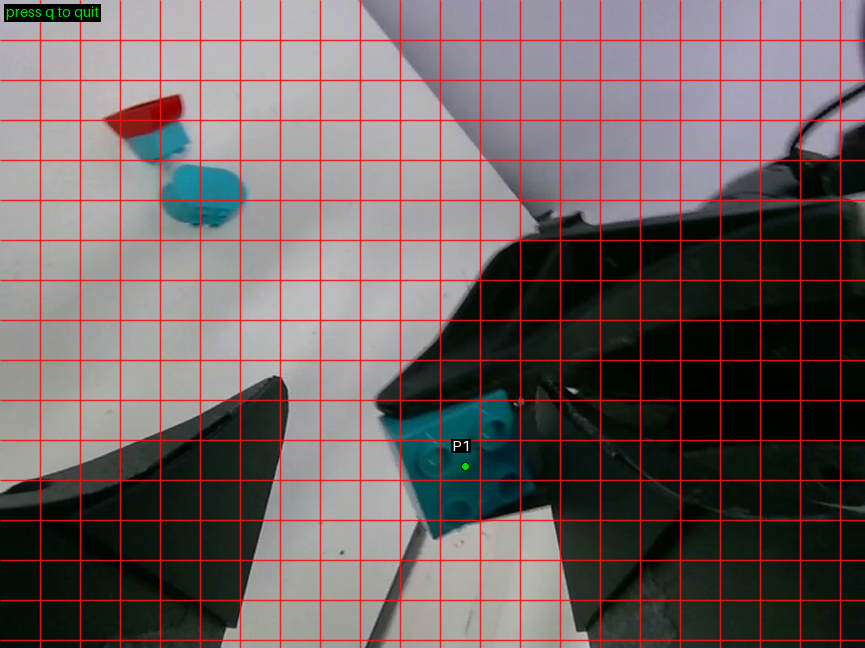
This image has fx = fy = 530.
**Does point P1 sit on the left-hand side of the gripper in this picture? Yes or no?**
no

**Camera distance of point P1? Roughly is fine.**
5 inches

